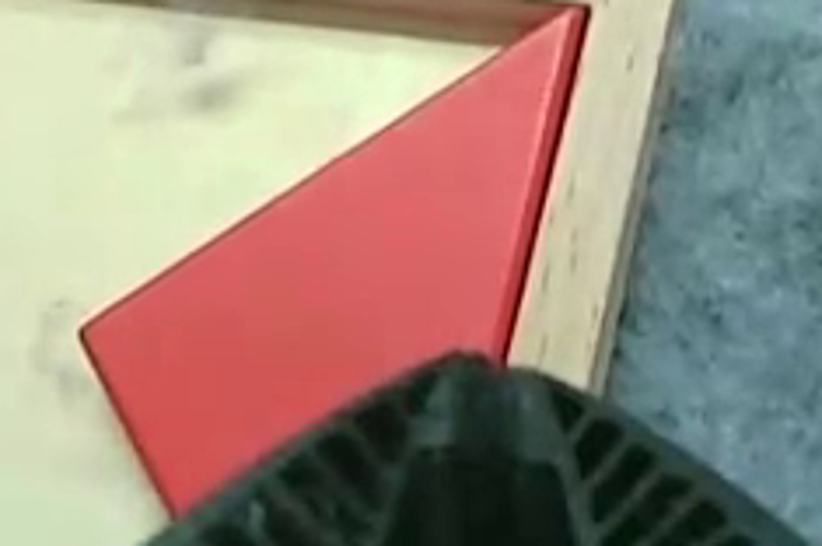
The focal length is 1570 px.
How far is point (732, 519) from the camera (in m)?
0.10
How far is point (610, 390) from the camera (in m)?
0.17
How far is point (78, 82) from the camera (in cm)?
19.9
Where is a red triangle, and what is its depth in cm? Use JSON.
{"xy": [386, 267], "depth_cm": 17.3}
